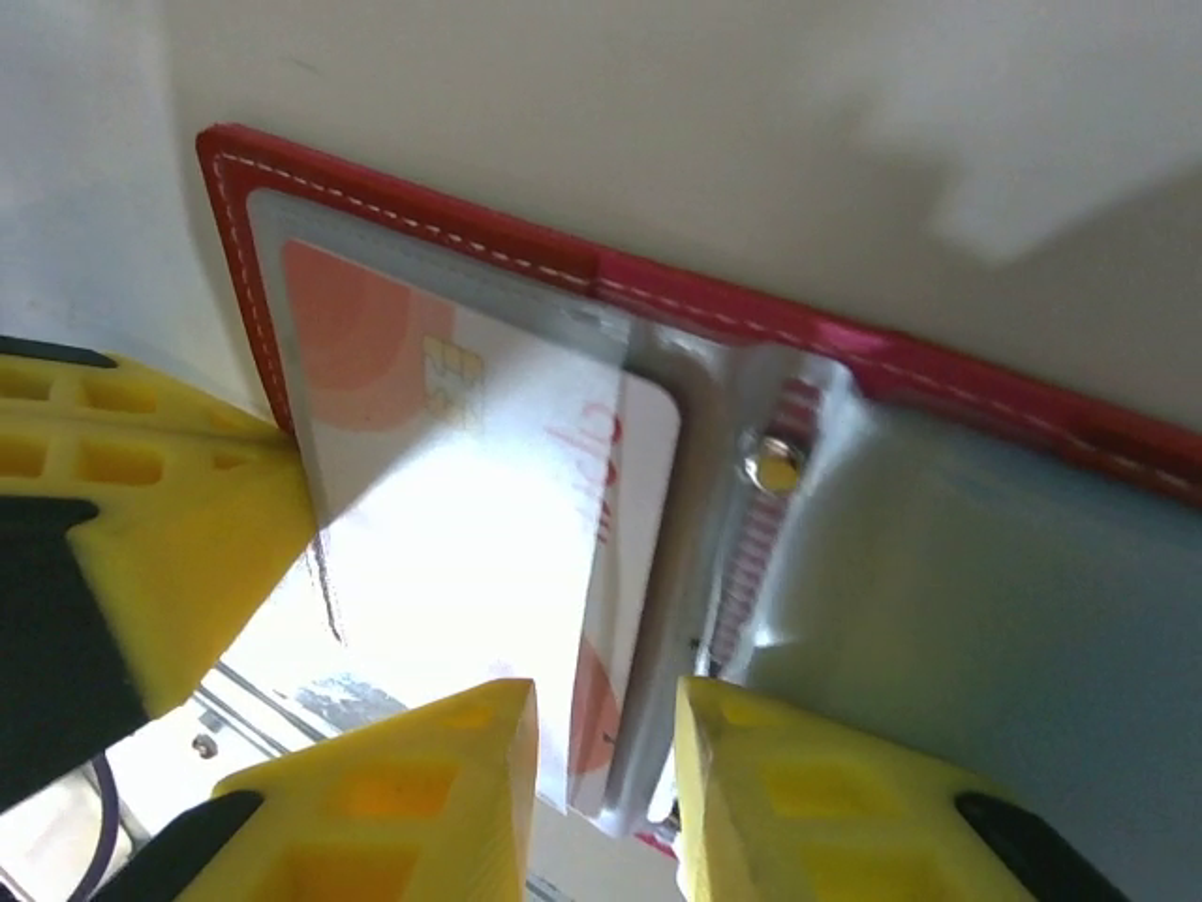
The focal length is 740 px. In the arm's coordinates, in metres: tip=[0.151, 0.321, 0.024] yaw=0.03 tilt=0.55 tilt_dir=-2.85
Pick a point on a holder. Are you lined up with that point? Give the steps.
Holder: pixel (752, 311)
Where the gripper would land: (625, 689)
Offset right in the picture ≈ 0.010 m
Offset up in the picture ≈ 0.054 m
Picture right, in the arm's axes = (cos(yaw), sin(yaw)) = (cos(0.03), sin(0.03)) = (1.000, 0.030)
Picture up, in the arm's axes = (-sin(yaw), cos(yaw)) = (-0.030, 1.000)
Move = offset right × picture right + offset up × picture up = 0.010 × (1.000, 0.030) + 0.054 × (-0.030, 1.000) = (0.008, 0.054) m
Goal = tip + move = (0.151, 0.321) + (0.008, 0.054) = (0.159, 0.375) m
Distance to move = √(0.008² + 0.054²) = 0.055 m
Lined up (within 0.02 m)? 0.055 ≥ 0.02, so no
